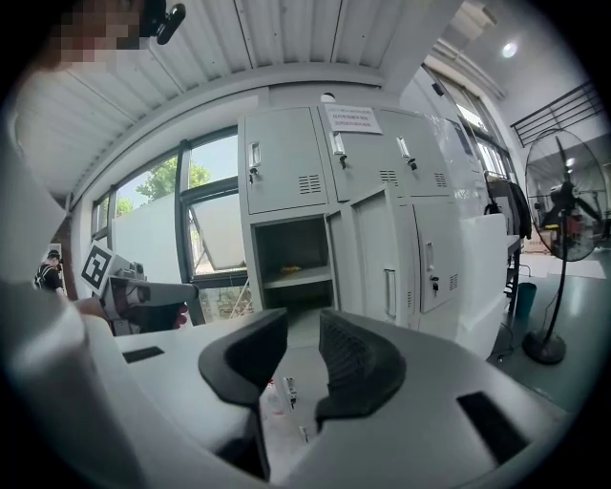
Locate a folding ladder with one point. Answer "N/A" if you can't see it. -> N/A
When you look at this picture and think about how far things are from the camera, which would you say is nearer, the spot at pixel (399, 122) or the spot at pixel (221, 296)? -> spot at pixel (399, 122)
Quick one: depth of the spot at pixel (255, 121) in inches? Digits only. -> 17.7
